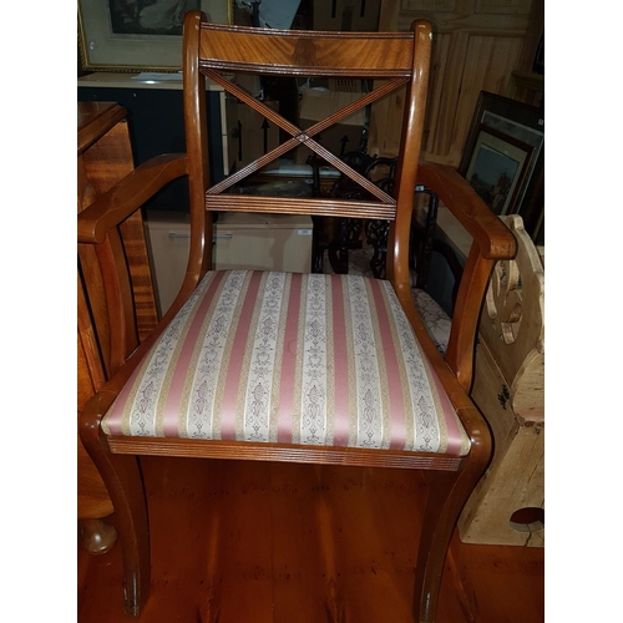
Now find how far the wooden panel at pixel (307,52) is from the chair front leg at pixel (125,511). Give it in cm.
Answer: It comes to 83.3 centimetres.
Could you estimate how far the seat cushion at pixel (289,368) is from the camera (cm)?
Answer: I'd estimate 107.4 centimetres.
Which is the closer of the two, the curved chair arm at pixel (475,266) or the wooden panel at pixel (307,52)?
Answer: It's the curved chair arm.
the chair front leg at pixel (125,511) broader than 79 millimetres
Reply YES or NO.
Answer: NO
